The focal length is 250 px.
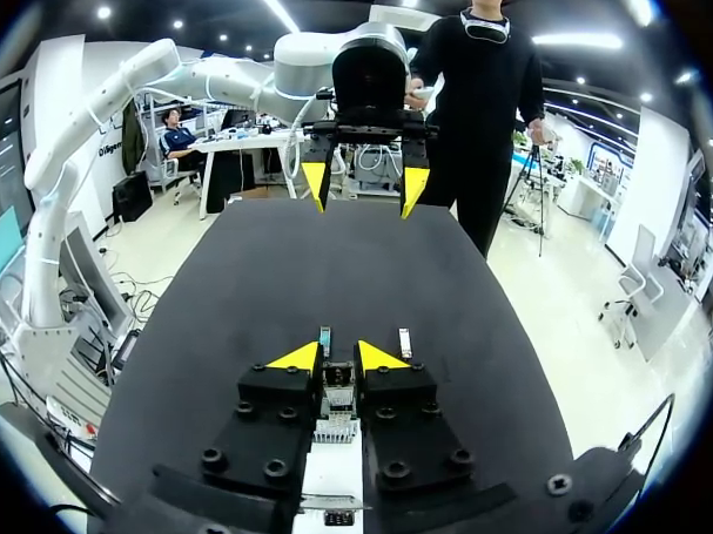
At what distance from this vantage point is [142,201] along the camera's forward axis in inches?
85.88

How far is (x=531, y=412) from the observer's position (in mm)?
240

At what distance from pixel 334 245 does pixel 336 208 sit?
0.176 m

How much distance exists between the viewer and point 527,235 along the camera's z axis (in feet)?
7.550

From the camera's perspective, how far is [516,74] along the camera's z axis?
1.727ft

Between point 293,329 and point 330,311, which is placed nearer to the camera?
point 293,329

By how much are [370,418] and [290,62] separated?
0.408 m

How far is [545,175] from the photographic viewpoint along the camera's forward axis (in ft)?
6.397

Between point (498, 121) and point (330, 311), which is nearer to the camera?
point (330, 311)

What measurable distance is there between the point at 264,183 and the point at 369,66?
2.947 m

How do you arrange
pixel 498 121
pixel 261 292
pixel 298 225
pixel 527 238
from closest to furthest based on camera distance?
pixel 261 292, pixel 298 225, pixel 498 121, pixel 527 238

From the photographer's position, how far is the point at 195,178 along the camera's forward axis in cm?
253.4

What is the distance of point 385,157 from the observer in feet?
7.578

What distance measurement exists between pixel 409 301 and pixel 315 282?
0.167m

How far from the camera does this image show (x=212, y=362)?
0.292 metres

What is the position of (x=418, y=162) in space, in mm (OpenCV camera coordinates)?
(53, -87, 191)

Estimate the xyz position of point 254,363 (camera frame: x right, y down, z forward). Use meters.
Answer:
(-0.139, 0.134, 0.303)

